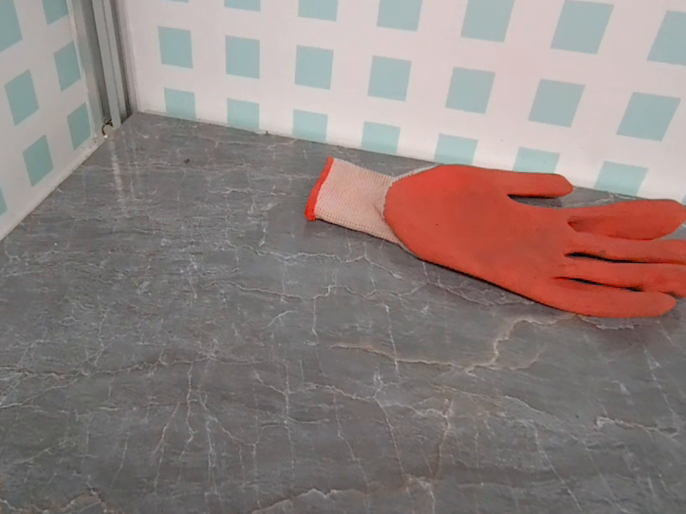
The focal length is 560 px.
| farther target (the orange glove at (531, 235), the surface at (569, 6)) | surface at (569, 6) |
| the surface at (606, 214) depth value (m) | 0.37 |
| the surface at (102, 320) camera depth (m) | 0.28 |
| deeper object, the surface at (170, 214) vs the surface at (26, 328) | surface at (170, 214) |
| nearest to cam (the surface at (547, 459)|the surface at (636, 127)) | surface at (547, 459) |
| Distance (the orange glove at (531, 235), the surface at (606, 214)) (m) | 0.05 |
